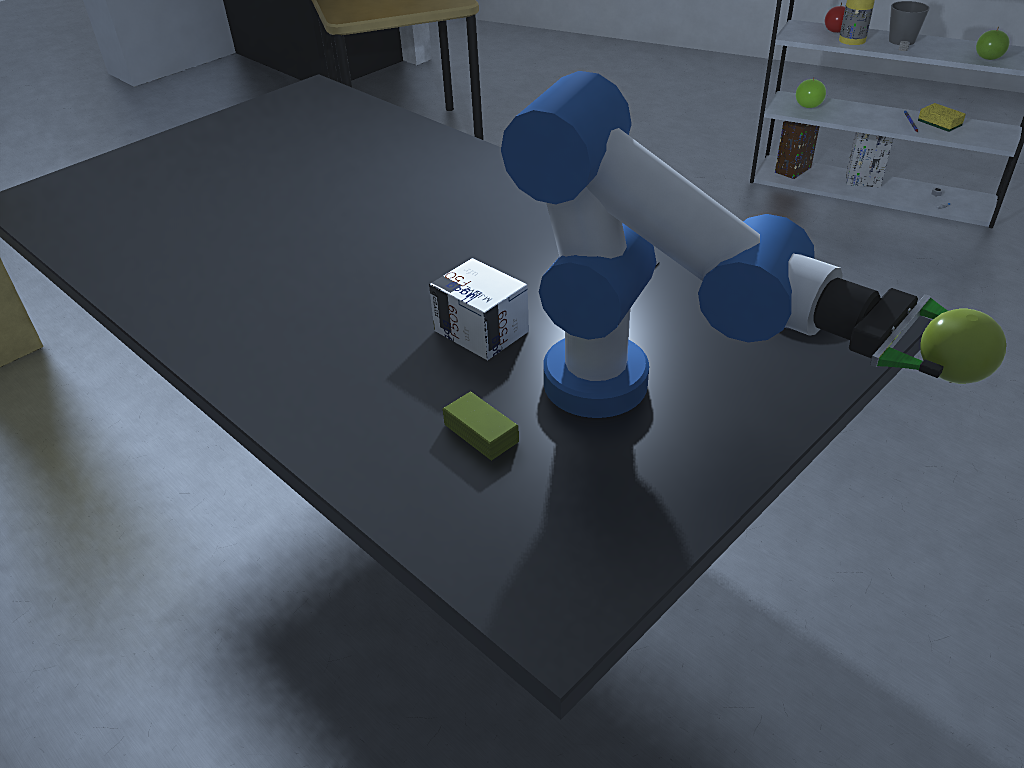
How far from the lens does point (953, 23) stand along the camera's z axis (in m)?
2.952

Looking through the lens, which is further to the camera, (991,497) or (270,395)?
(991,497)

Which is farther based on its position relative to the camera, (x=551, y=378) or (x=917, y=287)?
(x=917, y=287)

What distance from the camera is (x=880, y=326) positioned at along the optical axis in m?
0.765

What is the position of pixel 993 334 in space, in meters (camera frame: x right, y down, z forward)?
(0.395, -0.041, 0.719)

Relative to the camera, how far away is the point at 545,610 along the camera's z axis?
2.488 feet

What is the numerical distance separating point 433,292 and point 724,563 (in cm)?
80.6

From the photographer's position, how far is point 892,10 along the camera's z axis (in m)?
2.208

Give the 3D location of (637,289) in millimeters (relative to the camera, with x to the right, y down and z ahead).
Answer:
(124, -94, 867)

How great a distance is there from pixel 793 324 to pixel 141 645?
3.901ft

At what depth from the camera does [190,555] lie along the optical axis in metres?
1.594

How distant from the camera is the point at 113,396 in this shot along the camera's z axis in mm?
1945

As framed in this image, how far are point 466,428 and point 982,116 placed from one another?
2.668 m

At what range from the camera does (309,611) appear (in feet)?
4.895

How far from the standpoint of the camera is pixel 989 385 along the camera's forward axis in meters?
1.860

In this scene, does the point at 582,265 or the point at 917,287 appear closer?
the point at 582,265

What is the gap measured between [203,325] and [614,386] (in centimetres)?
53.0
